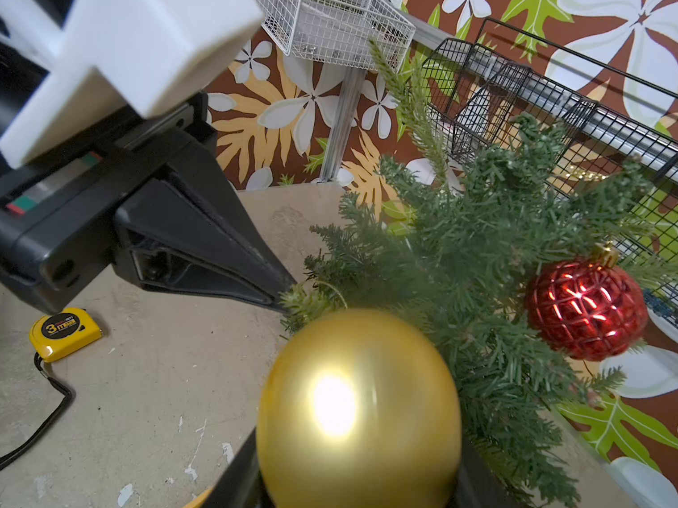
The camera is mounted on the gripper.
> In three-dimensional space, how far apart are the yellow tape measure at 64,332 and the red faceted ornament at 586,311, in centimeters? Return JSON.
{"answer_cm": 52}
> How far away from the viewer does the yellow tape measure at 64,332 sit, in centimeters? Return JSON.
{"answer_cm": 38}
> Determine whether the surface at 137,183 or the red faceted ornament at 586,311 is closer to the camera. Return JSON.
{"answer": "surface at 137,183"}
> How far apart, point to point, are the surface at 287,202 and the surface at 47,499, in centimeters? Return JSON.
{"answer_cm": 57}
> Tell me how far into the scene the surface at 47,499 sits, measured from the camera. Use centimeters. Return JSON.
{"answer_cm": 30}
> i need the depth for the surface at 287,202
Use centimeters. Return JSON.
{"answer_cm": 74}
